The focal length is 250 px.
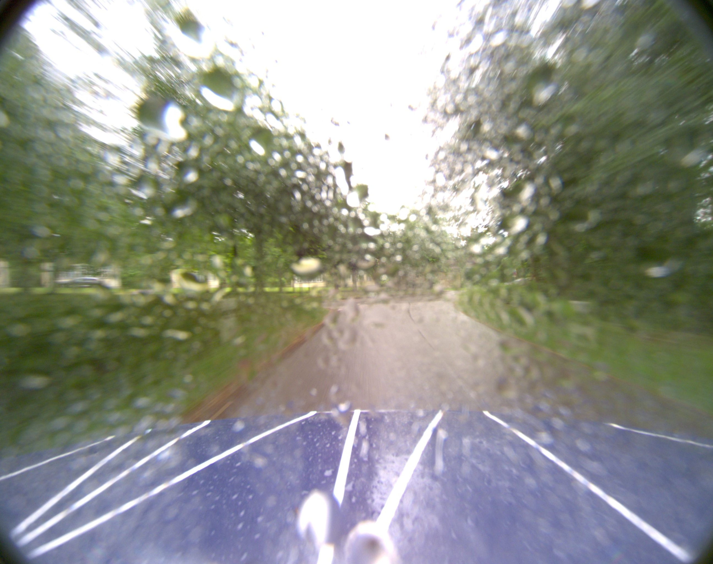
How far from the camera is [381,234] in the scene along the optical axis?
41.1m

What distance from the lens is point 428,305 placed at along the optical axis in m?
20.9

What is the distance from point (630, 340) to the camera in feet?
21.0

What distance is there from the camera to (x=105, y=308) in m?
6.75

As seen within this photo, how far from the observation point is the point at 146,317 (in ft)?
20.9

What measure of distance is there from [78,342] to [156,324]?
2310mm

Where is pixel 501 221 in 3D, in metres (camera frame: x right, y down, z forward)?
(11.68, -5.16, 20.43)

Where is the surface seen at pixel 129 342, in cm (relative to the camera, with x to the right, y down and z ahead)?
(-466, 117, 511)

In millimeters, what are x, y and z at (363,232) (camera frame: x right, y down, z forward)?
(740, -6679, 32065)

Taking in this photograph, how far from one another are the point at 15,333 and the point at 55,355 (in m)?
0.56

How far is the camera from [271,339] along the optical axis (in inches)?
274

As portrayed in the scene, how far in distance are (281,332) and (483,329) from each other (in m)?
7.21

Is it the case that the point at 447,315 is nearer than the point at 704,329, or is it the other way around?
the point at 704,329

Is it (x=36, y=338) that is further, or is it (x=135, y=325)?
(x=135, y=325)

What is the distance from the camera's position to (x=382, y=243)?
35652 millimetres

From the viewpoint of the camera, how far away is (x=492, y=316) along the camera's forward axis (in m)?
10.7

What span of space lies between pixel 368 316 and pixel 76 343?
11.4 m

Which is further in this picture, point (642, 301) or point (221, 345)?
point (642, 301)

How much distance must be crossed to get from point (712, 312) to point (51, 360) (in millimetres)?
16293

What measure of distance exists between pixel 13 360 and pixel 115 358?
3.83ft

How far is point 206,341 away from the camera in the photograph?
6.29 meters

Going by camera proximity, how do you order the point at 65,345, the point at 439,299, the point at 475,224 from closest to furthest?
1. the point at 65,345
2. the point at 475,224
3. the point at 439,299

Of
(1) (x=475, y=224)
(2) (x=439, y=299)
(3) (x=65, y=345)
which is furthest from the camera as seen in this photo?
(2) (x=439, y=299)
